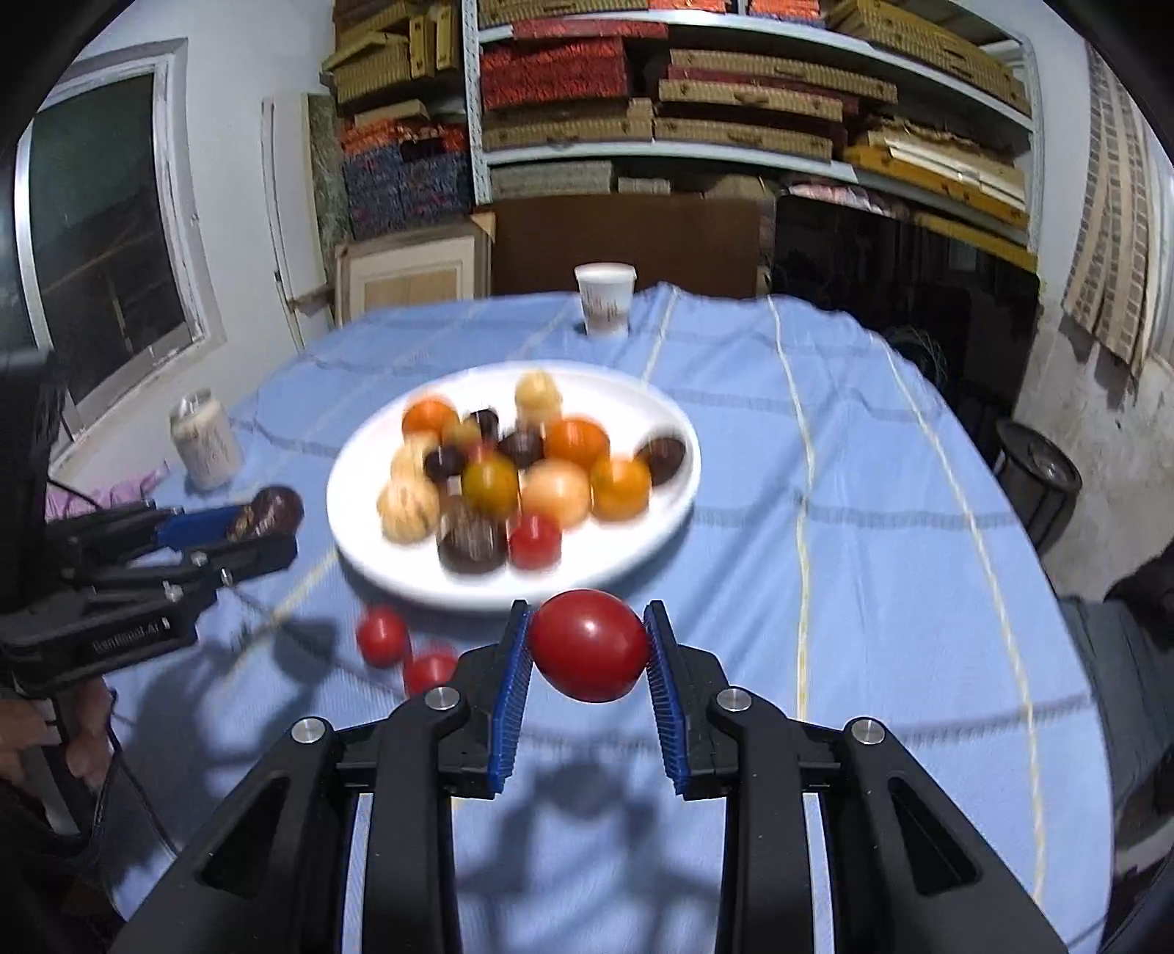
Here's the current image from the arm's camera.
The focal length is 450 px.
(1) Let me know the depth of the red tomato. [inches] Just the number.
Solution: 4.0
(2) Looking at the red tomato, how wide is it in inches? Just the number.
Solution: 1.1
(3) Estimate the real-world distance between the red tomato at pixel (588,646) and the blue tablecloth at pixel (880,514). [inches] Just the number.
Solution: 11.0
